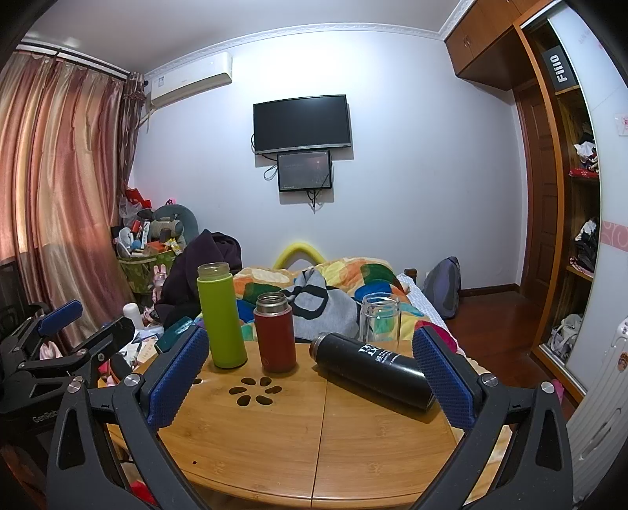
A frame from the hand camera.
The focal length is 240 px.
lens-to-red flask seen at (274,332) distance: 35.7 centimetres
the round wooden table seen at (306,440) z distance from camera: 22.9 centimetres
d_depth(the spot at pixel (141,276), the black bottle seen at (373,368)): 132.6 centimetres
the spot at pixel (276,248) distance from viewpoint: 198.5 centimetres
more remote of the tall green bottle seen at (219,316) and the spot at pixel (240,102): The spot at pixel (240,102)
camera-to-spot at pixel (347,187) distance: 180.4 centimetres
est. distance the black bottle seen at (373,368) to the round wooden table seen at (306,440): 13.0 centimetres
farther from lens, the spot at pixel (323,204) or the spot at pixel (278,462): The spot at pixel (323,204)
